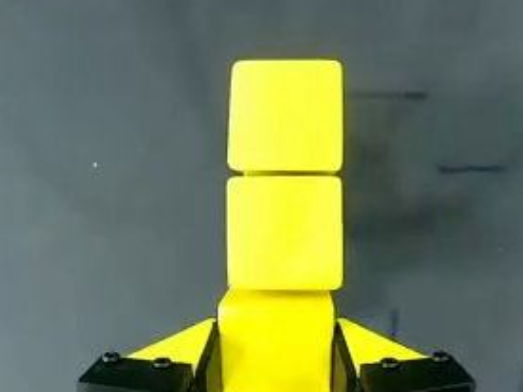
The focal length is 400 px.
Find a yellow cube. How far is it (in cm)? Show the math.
Pixel: (285, 106)
Endpoints: (230, 117), (342, 117)
Apparent size = 342 - 230 = 112 px
Actual size ≈ 3.0 cm
Distance = focal length × actual size / apparent size = 400 × 3.0 / 112 = 10.7 cm
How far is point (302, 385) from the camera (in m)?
0.098
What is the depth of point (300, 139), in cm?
10.6
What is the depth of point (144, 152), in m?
0.197
